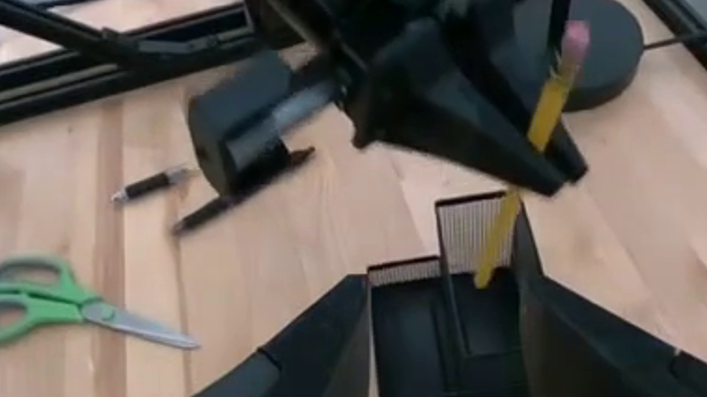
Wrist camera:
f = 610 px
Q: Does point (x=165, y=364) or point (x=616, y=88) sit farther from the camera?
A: point (x=616, y=88)
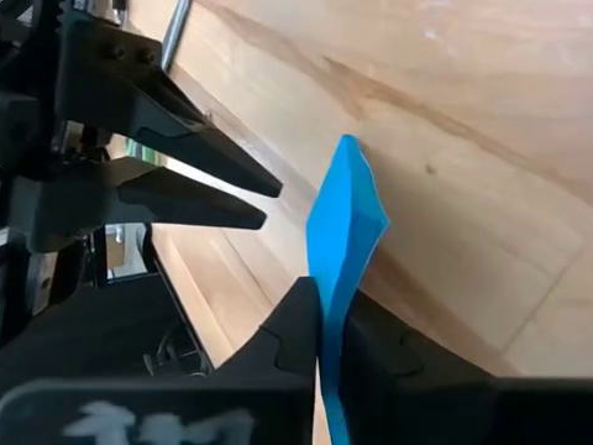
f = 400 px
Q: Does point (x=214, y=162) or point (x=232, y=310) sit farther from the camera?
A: point (x=232, y=310)
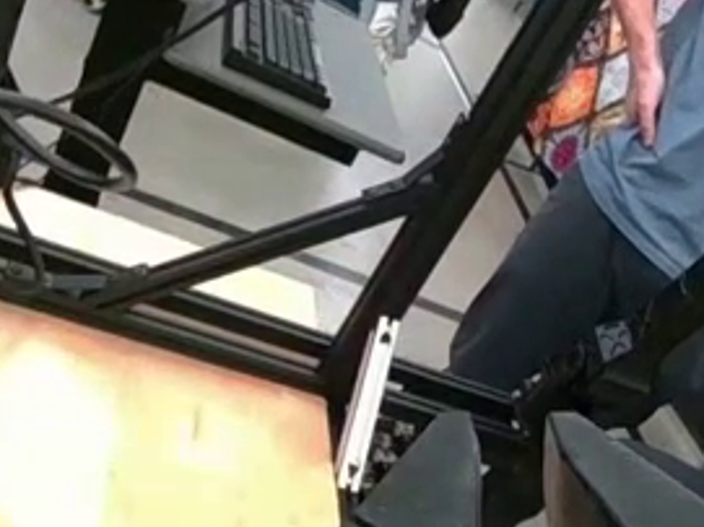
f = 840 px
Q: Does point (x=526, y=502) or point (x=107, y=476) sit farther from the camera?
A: point (x=526, y=502)
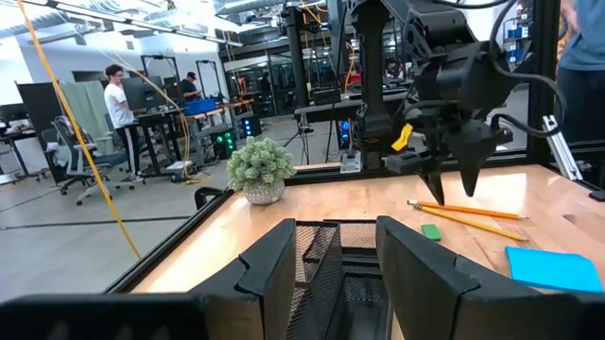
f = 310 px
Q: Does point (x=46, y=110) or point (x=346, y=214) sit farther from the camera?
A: point (x=46, y=110)
